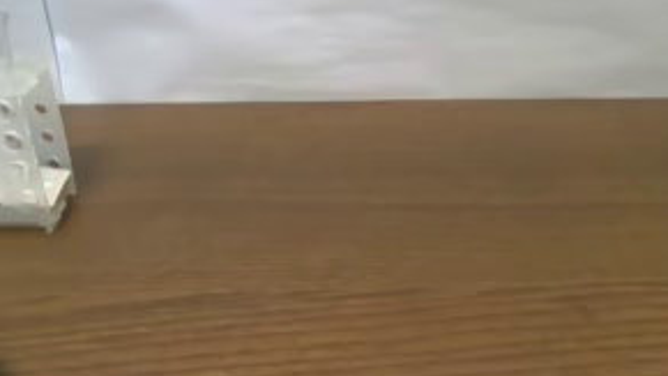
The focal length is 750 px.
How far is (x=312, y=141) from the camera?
1.849 ft

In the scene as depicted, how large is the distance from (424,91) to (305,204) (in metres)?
0.195

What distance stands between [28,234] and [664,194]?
40.6cm

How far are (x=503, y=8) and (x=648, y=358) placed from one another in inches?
12.94

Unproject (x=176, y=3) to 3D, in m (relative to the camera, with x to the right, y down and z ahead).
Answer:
(-0.120, -0.141, 0.594)

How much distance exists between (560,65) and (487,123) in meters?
0.088

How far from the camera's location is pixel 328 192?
499 mm

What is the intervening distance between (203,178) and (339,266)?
0.139m

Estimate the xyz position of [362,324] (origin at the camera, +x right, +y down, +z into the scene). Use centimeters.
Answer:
(1.5, 7.0, 38.1)

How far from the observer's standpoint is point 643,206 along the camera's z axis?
48.1 centimetres

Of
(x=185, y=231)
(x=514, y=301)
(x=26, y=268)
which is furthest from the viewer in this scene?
(x=185, y=231)

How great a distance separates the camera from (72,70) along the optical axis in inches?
24.35

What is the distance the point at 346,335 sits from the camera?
374 mm

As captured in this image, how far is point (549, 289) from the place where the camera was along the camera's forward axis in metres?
0.405

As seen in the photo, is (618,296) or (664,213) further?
(664,213)

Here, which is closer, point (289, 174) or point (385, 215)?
point (385, 215)

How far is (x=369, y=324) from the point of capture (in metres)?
0.381

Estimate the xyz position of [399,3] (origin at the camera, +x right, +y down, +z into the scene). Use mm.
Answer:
(52, -143, 594)

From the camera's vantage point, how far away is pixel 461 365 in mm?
355

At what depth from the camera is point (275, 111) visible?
1.998 feet

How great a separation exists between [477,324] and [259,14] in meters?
0.326

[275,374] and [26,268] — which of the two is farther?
[26,268]

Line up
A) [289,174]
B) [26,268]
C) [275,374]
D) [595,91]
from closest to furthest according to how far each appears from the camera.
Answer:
1. [275,374]
2. [26,268]
3. [289,174]
4. [595,91]
